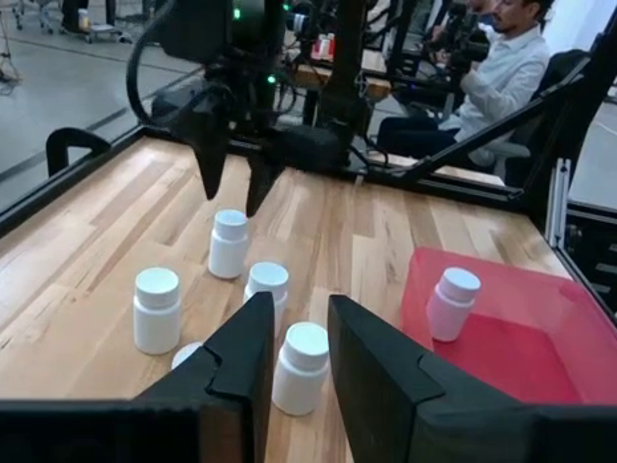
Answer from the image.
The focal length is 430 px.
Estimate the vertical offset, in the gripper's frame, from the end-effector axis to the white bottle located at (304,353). Down by 12.9 cm
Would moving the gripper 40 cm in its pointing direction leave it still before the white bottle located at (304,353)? No
